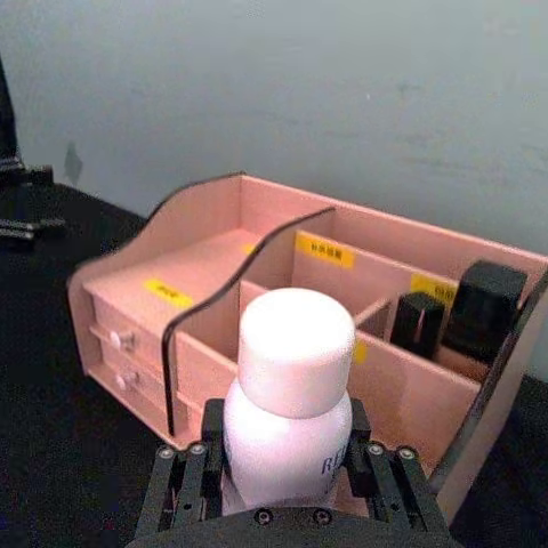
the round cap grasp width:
31 mm.
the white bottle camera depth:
124 mm.
